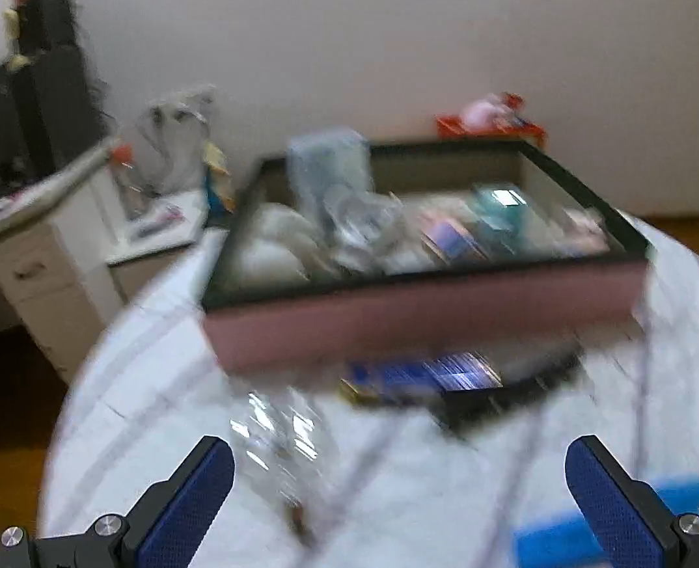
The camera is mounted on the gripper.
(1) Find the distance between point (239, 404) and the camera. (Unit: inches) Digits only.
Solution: 8.5
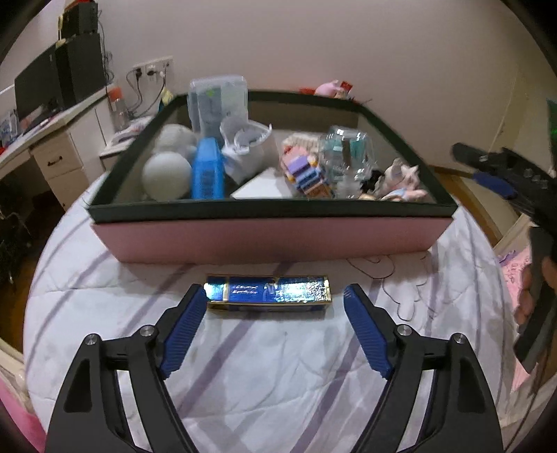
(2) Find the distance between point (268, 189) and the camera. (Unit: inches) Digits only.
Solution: 6.5
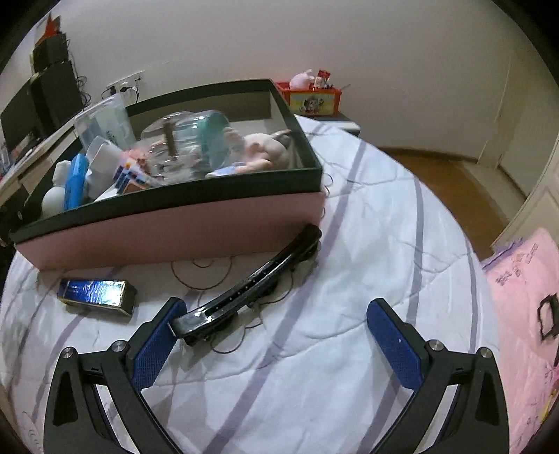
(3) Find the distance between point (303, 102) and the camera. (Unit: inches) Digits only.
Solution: 37.4
